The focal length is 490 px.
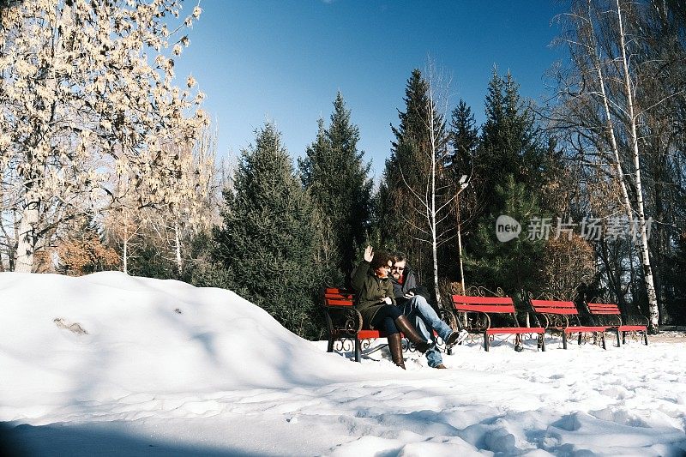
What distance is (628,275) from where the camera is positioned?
84.3 feet

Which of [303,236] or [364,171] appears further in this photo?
[364,171]

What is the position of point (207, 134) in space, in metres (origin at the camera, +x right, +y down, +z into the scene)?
(-7.75, -5.41, 27.97)

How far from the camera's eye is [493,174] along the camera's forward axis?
21.4 metres

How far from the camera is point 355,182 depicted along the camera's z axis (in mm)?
20609

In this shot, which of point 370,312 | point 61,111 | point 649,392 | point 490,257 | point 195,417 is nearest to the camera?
point 195,417

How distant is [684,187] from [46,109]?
24237 millimetres

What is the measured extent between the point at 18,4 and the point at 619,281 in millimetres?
25380

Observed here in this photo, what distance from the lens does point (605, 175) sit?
650 inches

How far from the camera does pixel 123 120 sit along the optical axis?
9.52m

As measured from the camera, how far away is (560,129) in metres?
16.3

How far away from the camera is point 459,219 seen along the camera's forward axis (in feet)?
63.4

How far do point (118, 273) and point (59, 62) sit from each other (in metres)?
4.95

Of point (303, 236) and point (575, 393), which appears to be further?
point (303, 236)

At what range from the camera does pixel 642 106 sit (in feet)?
54.3

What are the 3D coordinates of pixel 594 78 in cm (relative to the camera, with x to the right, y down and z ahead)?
(854, -509, 1655)

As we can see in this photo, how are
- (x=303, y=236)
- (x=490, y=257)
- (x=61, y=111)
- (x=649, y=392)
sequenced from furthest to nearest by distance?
(x=490, y=257) > (x=303, y=236) > (x=61, y=111) > (x=649, y=392)

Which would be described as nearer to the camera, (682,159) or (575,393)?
(575,393)

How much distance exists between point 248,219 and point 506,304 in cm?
763

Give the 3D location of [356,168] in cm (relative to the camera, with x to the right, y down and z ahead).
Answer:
(57, -257, 2084)

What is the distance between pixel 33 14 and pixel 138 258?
19.1 metres

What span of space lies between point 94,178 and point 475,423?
8.77 metres

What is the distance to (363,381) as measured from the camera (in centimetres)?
439
